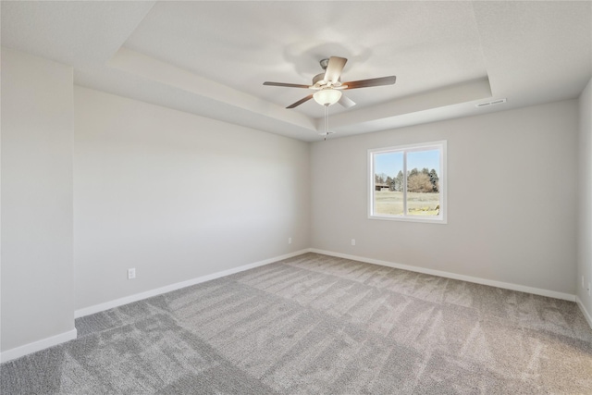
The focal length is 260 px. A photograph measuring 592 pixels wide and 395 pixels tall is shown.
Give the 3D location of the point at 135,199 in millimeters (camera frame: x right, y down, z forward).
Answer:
(-2014, 23, 3217)

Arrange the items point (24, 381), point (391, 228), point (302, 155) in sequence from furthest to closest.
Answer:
point (302, 155) → point (391, 228) → point (24, 381)

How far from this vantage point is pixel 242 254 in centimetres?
444

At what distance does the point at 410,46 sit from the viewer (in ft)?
7.80

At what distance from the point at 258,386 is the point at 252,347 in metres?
0.46

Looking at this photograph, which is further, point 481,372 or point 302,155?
point 302,155

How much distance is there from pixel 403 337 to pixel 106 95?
4083mm

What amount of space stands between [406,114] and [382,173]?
141cm

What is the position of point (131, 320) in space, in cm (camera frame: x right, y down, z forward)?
(-172, 129, 268)

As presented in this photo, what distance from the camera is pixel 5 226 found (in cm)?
205

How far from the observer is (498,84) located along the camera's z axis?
2.72 metres

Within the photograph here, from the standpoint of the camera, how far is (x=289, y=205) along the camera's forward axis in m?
5.35

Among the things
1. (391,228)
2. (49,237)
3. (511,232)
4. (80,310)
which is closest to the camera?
(49,237)

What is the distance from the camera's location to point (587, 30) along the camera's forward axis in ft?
5.85

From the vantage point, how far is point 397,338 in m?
2.37

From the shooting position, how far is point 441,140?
4.10 m

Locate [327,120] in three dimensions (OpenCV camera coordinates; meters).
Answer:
(0.57, -1.37, 4.59)

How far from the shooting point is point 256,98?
3.63 meters

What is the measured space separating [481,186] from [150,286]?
4.82m

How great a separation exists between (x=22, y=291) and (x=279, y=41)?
3.06m

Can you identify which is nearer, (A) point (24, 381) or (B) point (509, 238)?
(A) point (24, 381)

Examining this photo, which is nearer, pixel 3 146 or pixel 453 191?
pixel 3 146

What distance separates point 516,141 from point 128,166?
16.7 feet
